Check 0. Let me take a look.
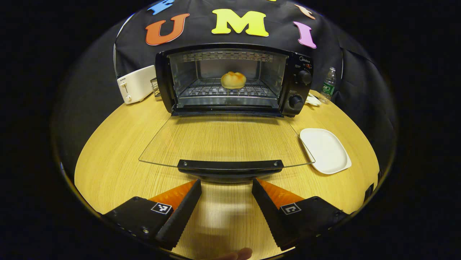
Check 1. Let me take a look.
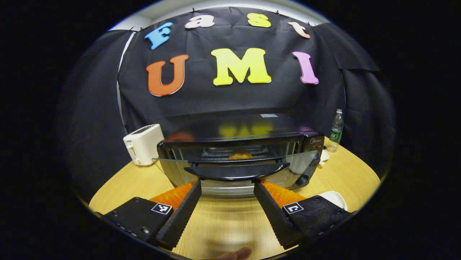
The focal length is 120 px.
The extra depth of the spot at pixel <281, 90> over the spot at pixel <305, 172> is 36.9 cm.
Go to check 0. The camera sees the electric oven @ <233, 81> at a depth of 26.5 cm.
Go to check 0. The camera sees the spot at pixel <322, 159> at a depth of 16.9 cm.
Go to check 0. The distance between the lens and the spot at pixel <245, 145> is 20.9 cm.
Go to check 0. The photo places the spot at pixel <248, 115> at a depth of 28.3 cm.
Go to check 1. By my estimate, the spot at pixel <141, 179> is 29.3 cm from the camera.
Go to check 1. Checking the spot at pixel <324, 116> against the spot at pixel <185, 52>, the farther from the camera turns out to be the spot at pixel <324, 116>.
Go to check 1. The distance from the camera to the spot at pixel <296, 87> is 53.4 cm.
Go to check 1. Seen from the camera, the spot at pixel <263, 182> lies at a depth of 12.6 cm.
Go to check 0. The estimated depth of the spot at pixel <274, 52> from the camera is 15.0 cm.
